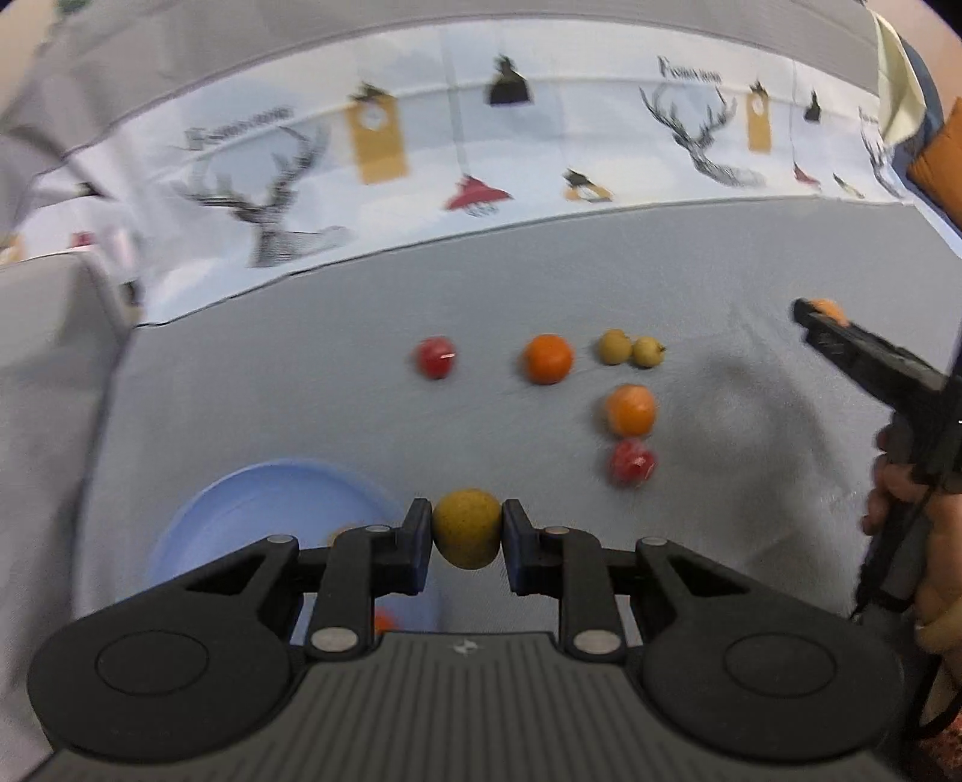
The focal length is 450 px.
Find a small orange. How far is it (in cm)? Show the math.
Pixel: (549, 357)
Opposite edges: (549, 334), (549, 384)
Apparent size = 384 - 334 = 50 px
Physical size ≈ 3.8 cm
Distance = focal length × physical size / apparent size = 450 × 3.8 / 50 = 34.2 cm
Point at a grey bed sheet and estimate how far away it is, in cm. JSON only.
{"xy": [295, 367], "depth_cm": 36.9}
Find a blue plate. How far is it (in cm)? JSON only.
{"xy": [308, 500], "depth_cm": 28.2}
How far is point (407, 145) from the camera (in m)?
0.47
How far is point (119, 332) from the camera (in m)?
0.37
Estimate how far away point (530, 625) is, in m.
0.24
